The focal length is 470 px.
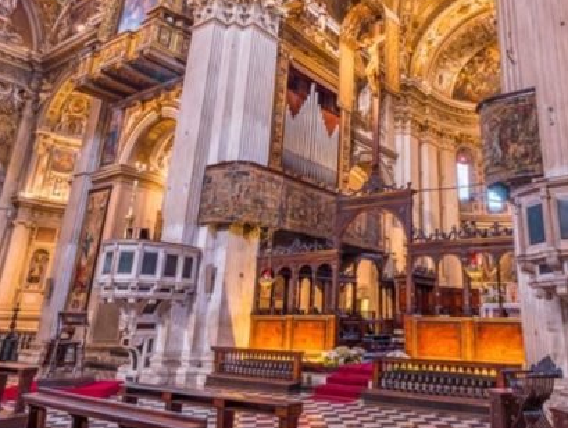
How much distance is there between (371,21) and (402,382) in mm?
12443

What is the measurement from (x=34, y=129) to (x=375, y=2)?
13373 mm

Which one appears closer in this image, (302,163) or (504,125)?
(504,125)

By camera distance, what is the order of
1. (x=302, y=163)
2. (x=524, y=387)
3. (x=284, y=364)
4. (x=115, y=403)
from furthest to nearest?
(x=302, y=163)
(x=284, y=364)
(x=524, y=387)
(x=115, y=403)

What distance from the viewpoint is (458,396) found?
6.17 metres

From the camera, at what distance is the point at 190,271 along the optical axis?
9714 mm

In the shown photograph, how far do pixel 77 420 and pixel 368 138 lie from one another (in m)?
12.4

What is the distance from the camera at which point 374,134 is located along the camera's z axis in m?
12.2

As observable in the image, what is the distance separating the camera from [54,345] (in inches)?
476

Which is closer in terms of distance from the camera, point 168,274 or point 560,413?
point 560,413

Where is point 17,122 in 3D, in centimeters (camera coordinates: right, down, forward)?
(-937, -352, 1933)

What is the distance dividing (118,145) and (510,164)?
12.0 m

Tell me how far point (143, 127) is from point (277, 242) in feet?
18.5

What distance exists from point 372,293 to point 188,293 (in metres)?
6.41

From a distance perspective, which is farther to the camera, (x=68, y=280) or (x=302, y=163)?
(x=68, y=280)

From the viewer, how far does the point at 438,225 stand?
15.6m

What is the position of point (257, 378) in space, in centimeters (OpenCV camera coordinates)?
(-30, 263, 833)

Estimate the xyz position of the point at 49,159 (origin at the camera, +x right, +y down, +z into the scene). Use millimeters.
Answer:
(-8249, -2205, 19326)

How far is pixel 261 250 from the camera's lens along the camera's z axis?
1082 centimetres

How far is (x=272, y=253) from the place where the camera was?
10.7m

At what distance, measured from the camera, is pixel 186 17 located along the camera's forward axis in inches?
488

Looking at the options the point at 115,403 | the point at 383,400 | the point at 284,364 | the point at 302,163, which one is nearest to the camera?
the point at 115,403

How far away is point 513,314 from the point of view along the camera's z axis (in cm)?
878
